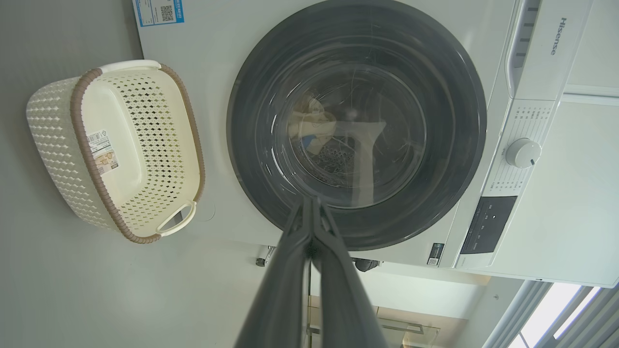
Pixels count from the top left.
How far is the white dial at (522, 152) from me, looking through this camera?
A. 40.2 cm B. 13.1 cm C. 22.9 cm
A
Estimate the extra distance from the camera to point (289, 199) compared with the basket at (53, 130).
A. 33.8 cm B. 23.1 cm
B
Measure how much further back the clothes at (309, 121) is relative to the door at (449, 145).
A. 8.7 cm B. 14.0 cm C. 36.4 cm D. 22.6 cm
B
